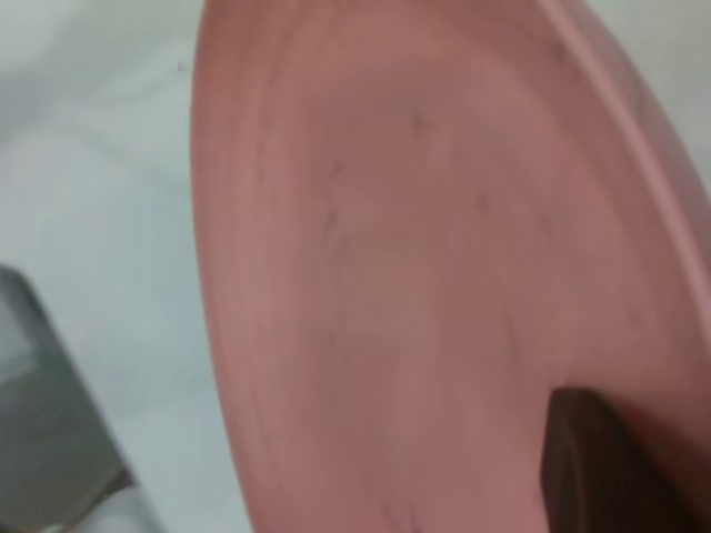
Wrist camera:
Check whether the distance from the camera to point (80, 388) is below 20 in. True or false?
Answer: True.
Hey, which is nearer the camera, point (132, 76) or point (598, 499)?
Answer: Point (598, 499) is nearer.
For this image, determine the depth of point (53, 252). Give it in inches. Round it.
Answer: 15 in from the camera.
Which of point (701, 38) and point (126, 156) is at the front, depth-wise?
Answer: I'd say point (701, 38).
What depth does the camera see point (707, 166) at (inches)? Round it.
Answer: About 10 in from the camera.
Please estimate how far point (132, 76) lies from point (707, 166). Give it in inches. Round it.
Answer: About 12 in.
